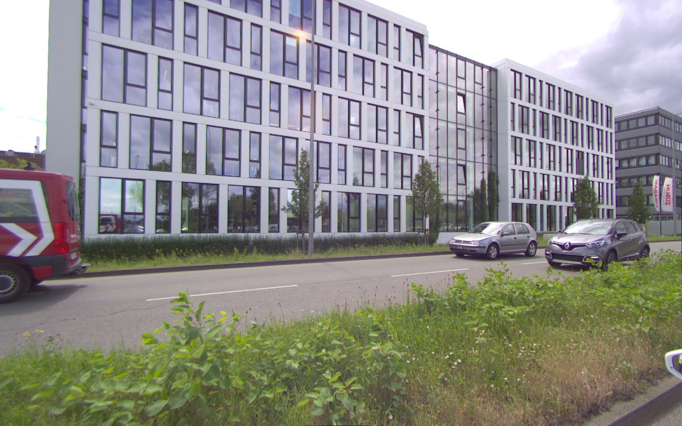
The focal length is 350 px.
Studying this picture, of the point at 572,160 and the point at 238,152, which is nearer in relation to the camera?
the point at 238,152

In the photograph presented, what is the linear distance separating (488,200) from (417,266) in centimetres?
3041

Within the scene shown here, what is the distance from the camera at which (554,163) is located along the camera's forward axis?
140 ft

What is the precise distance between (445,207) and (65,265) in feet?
104

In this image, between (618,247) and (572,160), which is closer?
(618,247)

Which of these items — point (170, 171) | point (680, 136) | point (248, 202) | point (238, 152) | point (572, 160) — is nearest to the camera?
point (170, 171)

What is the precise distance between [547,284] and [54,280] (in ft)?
28.0

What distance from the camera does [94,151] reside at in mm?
18724

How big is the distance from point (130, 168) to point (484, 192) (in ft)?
106

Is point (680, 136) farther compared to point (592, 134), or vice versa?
point (680, 136)

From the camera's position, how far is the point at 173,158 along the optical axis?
20695mm

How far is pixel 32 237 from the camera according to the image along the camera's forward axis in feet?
20.7

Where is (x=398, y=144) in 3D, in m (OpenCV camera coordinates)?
(4.69, -5.83, 29.76)

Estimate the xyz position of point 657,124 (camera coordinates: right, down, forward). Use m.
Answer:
(54.42, -15.23, 60.69)

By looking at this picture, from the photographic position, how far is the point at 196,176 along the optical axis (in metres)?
21.4

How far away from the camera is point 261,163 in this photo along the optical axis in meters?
23.5

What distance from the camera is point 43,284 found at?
6367mm

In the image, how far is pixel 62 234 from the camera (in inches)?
258

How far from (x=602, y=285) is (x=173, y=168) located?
21102 mm

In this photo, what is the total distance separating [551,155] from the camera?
140 feet

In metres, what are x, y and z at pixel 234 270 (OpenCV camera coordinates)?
(-2.99, 1.44, 9.58)

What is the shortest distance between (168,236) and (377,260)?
13.5 metres

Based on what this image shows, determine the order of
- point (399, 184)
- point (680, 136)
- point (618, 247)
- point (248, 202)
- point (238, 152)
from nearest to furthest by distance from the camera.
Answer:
point (618, 247)
point (238, 152)
point (248, 202)
point (399, 184)
point (680, 136)
